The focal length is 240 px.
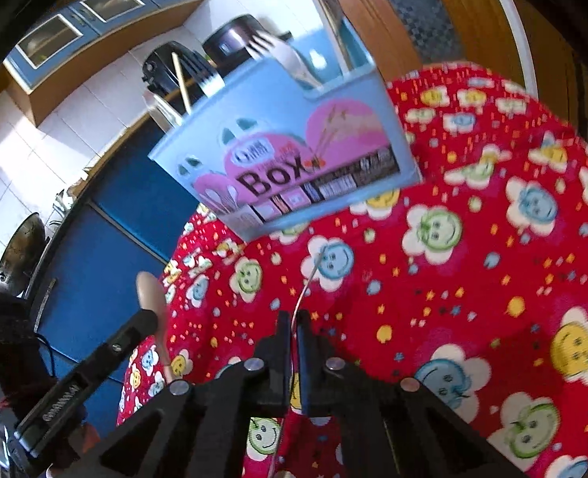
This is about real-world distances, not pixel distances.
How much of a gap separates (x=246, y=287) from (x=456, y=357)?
163mm

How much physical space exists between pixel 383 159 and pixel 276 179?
0.255ft

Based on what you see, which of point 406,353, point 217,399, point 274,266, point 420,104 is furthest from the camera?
point 420,104

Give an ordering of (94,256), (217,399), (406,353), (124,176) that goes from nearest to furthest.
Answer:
(217,399) < (406,353) < (94,256) < (124,176)

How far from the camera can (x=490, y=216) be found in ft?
0.358

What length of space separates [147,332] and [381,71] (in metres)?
1.408

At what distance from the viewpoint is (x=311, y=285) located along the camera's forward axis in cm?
16.6

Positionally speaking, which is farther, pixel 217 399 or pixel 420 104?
pixel 420 104

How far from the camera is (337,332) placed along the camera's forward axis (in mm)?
135

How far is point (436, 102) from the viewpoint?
22.2cm

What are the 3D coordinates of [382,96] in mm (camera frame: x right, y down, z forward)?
(53, -87, 121)

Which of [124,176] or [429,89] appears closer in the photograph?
[429,89]

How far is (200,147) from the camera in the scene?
161mm

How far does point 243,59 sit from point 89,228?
83.9 centimetres

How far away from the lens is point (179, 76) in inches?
7.54

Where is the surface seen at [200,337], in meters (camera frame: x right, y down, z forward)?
(-0.090, 0.093, 0.204)

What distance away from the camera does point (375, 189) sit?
17.1 cm

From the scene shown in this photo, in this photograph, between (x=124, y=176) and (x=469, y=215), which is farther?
(x=124, y=176)

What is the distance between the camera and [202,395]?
2.50 inches

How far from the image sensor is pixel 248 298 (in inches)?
7.62

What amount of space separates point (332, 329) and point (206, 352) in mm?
122

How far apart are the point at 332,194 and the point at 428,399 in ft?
0.494

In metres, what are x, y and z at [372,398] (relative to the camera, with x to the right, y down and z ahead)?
(0.024, 0.047, 0.058)
